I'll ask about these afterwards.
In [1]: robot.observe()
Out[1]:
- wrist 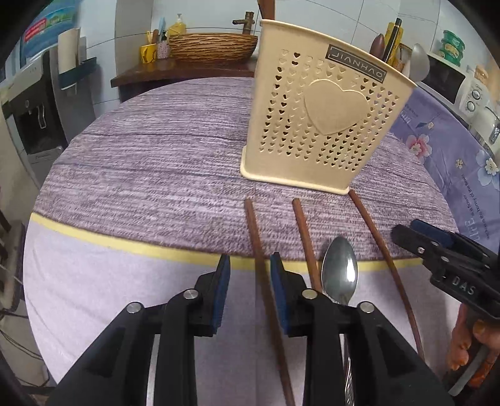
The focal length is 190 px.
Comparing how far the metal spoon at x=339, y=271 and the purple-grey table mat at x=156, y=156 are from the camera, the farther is the purple-grey table mat.
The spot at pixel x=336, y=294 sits 13.2 cm from the camera.
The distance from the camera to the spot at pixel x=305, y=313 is 6.9 cm.
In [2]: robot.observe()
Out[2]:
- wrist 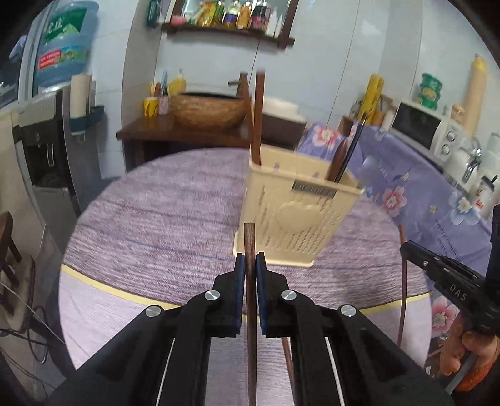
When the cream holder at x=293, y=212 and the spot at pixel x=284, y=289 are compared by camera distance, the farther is the cream holder at x=293, y=212.
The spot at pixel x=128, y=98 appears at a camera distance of 65.1 cm.
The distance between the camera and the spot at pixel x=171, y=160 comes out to 48.3 cm.
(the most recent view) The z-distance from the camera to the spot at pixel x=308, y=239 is 25.7 cm.
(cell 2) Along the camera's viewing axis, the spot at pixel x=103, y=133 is 66.3 cm out.
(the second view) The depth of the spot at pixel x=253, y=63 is 89.4 cm.
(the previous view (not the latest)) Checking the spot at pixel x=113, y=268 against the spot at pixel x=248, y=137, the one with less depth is the spot at pixel x=113, y=268.
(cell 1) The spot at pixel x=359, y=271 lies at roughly 15.3 cm from the camera.
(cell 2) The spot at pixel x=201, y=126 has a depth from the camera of 73.8 cm.
